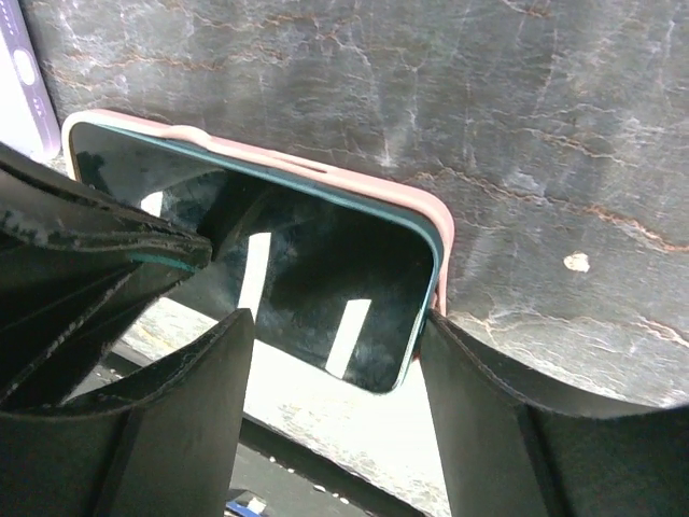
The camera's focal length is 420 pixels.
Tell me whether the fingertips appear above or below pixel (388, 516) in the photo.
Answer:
above
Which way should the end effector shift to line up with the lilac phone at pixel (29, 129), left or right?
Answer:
left
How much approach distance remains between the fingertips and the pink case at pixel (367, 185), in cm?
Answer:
around 2.1 cm
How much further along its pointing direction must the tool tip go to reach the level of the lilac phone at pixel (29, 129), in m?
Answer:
around 0.066 m
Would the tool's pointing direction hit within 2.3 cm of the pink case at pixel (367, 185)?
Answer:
no
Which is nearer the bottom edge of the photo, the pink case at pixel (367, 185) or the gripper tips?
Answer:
the gripper tips
